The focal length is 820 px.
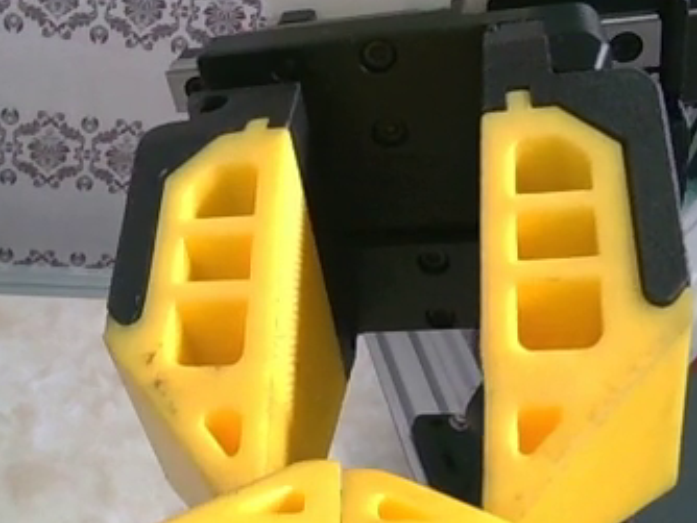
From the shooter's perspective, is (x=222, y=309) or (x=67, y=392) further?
(x=67, y=392)

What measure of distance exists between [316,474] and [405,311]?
0.087 metres

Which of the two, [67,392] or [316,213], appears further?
[67,392]

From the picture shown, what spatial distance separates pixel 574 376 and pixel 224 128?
0.068m

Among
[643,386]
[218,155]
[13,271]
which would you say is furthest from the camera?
[13,271]

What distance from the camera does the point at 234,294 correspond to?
0.378 ft

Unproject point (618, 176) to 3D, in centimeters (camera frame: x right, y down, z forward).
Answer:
(3.7, -1.2, 11.3)

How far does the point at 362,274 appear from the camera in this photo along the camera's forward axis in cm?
16.9

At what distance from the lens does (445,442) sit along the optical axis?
1.952ft

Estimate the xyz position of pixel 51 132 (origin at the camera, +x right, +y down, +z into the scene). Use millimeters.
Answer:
(-234, -102, 637)

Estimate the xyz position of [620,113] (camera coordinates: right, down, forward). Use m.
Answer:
(0.039, -0.021, 0.118)

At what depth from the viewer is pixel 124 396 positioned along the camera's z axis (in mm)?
565

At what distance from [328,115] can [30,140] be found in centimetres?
55.4

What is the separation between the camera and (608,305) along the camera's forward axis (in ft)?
0.339

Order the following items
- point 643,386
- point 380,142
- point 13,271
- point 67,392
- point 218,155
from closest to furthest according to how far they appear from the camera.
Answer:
point 643,386, point 218,155, point 380,142, point 67,392, point 13,271

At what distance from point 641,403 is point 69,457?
0.477 m

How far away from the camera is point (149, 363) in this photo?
0.367 ft

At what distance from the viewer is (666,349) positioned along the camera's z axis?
99 millimetres

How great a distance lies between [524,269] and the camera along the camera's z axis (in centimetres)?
10.7

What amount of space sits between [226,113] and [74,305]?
52.3 centimetres

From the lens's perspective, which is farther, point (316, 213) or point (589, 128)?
point (316, 213)

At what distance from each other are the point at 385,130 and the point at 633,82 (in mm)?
46

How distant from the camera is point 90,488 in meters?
0.502
